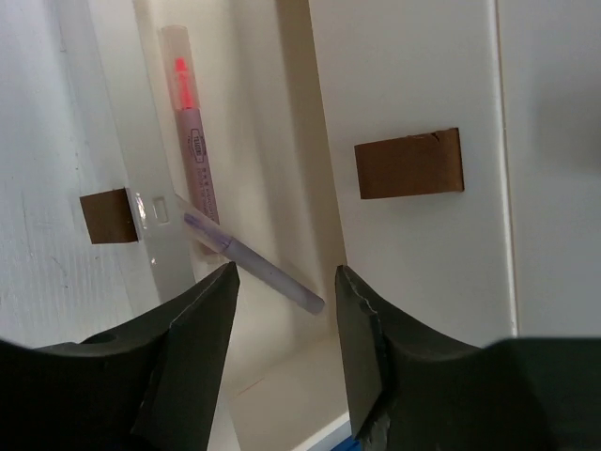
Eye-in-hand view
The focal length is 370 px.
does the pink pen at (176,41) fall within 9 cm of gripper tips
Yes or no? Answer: No
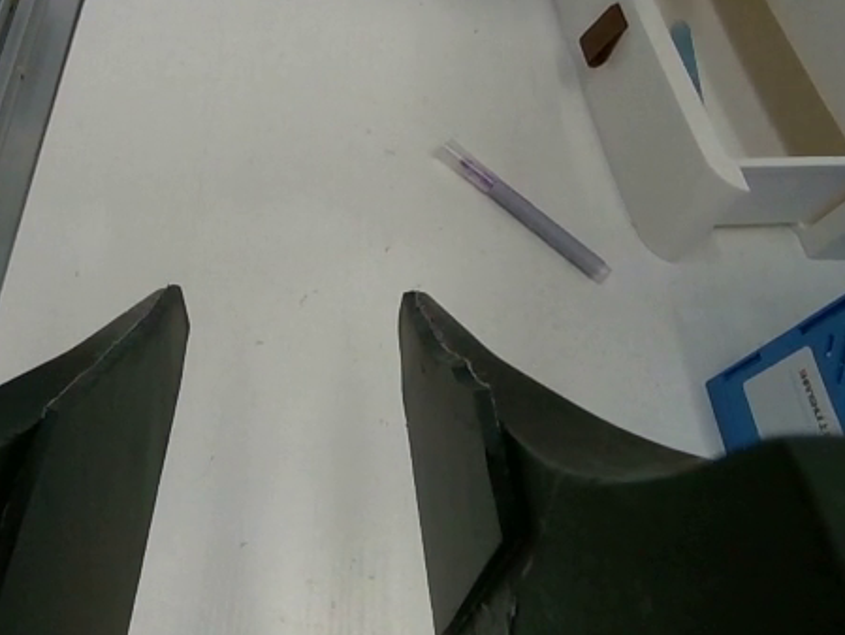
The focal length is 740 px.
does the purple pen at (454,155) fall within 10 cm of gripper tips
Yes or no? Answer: No
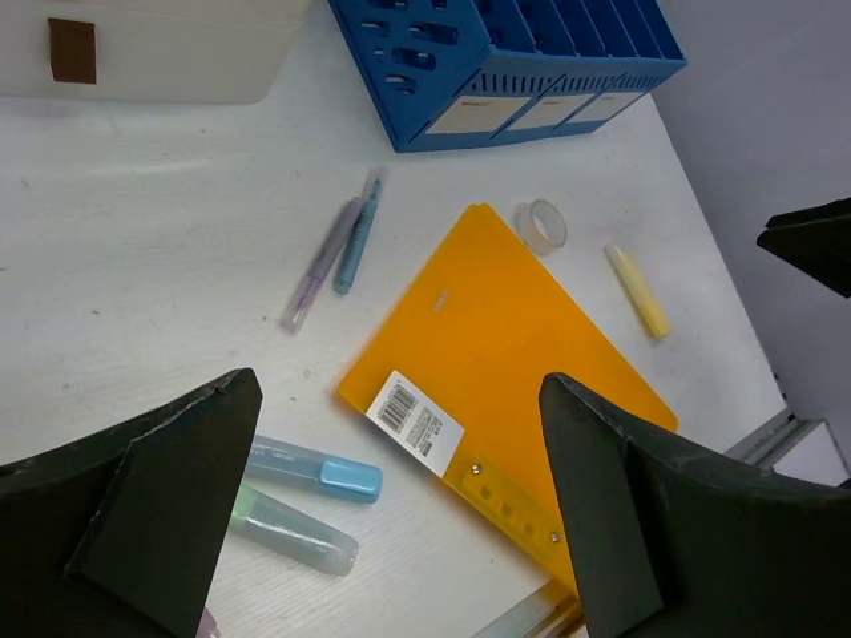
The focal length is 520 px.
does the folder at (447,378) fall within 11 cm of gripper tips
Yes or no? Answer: No
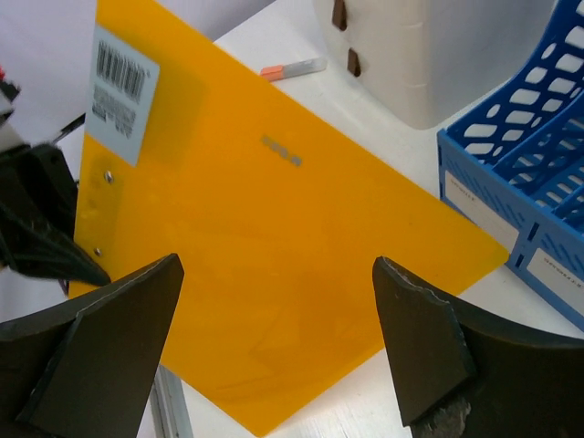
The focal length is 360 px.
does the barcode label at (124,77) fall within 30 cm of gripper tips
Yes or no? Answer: Yes
